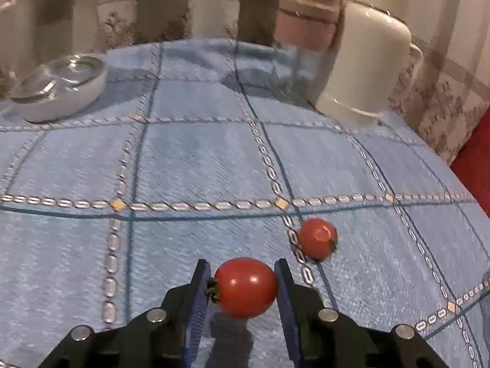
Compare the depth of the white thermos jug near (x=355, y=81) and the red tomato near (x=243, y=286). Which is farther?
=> white thermos jug
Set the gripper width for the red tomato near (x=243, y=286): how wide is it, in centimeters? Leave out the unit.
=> 2.9
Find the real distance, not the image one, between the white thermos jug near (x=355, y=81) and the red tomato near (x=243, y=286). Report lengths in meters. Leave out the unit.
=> 0.331
